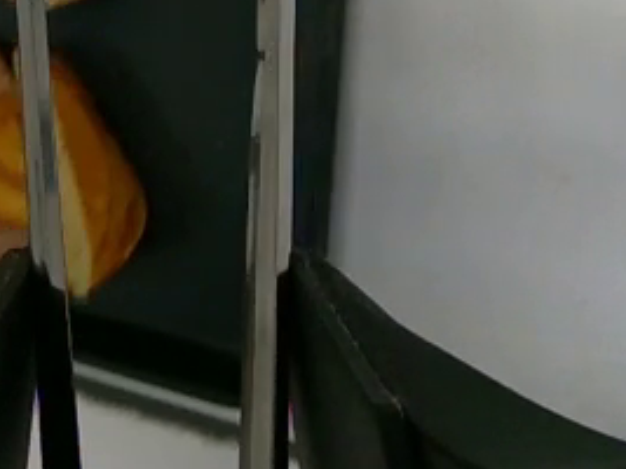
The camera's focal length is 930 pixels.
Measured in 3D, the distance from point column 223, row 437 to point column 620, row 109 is 20.7 centimeters.
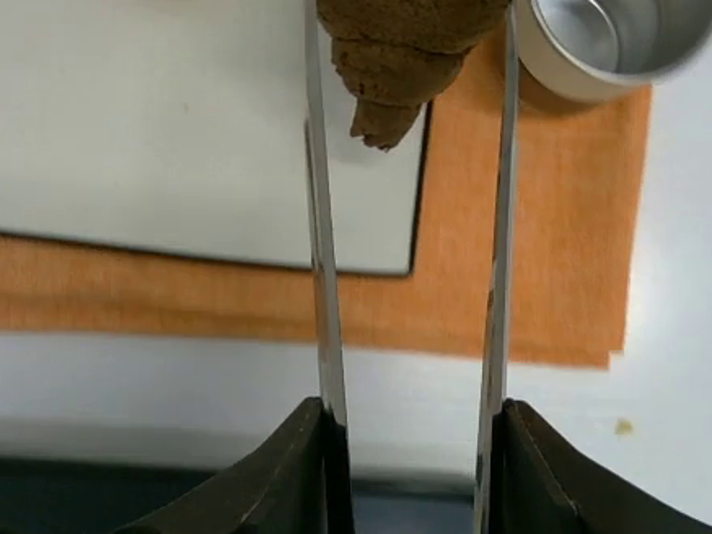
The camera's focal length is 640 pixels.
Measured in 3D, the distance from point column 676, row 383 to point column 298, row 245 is 20.8 centimeters.
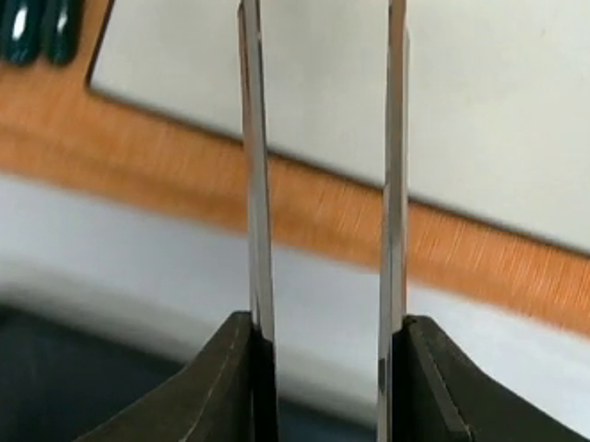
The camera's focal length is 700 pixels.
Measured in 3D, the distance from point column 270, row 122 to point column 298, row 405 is 12.5 centimeters.
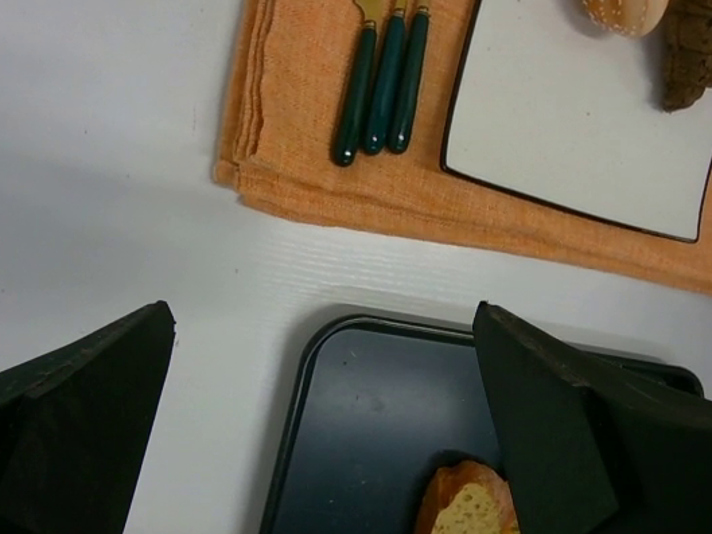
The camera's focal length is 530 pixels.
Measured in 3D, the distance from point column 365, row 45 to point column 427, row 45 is 4.1 centimeters.
